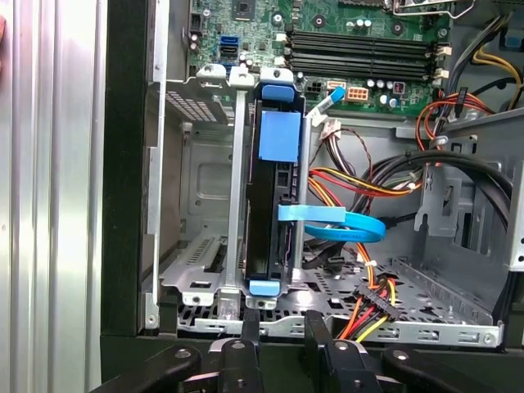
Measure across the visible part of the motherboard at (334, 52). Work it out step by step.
Actual size ≈ 23.1 cm
Edge pixels: (188, 40), (442, 61)
Apparent size = √((442 - 188)² + (61 - 40)²) = 255 px
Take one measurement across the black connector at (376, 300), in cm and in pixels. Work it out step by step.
Actual size ≈ 2.4 cm
Edge pixels: (357, 287), (399, 315)
Apparent size = √((399 - 357)² + (315 - 287)²) = 50 px
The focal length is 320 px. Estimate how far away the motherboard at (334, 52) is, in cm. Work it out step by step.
Distance from the camera = focal length · actual size / apparent size = 320 · 23.1 / 255 = 29.0 cm
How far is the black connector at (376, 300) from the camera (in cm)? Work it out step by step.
Distance from the camera = focal length · actual size / apparent size = 320 · 2.4 / 50 = 15.4 cm
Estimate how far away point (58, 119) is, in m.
0.323
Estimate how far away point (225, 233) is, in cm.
32.9
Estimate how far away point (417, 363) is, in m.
0.103
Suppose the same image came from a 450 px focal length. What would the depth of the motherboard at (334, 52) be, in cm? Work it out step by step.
Distance from the camera = focal length · actual size / apparent size = 450 · 23.1 / 255 = 40.8 cm
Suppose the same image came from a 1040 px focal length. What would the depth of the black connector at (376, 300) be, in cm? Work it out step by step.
Distance from the camera = focal length · actual size / apparent size = 1040 · 2.4 / 50 = 49.9 cm
